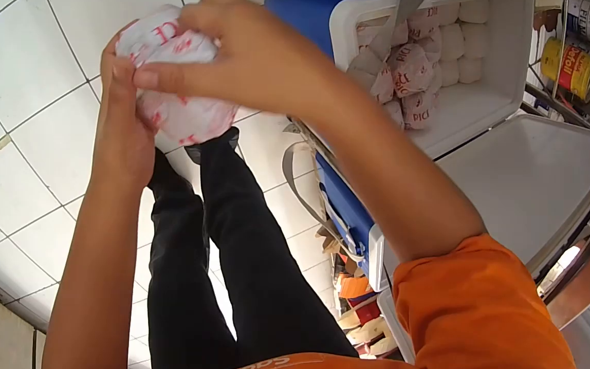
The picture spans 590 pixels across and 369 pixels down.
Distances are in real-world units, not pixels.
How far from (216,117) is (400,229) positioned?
0.553ft

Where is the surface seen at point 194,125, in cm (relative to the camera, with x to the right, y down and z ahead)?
(-7.2, -4.2, 21.5)

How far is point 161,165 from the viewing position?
86.5cm

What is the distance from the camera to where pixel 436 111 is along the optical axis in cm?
60.3

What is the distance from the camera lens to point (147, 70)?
6.37 inches

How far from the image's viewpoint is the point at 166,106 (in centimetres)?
19.7

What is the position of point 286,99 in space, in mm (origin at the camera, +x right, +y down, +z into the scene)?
(-5, -52, 188)

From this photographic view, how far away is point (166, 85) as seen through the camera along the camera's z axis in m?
0.17

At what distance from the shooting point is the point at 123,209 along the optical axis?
0.21 m

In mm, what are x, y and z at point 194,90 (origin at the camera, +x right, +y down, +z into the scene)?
(-60, -57, 177)

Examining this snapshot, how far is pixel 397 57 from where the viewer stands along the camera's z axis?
476 millimetres

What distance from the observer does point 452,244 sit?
0.769ft

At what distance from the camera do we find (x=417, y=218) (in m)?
0.23

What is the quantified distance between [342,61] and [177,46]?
0.807 ft
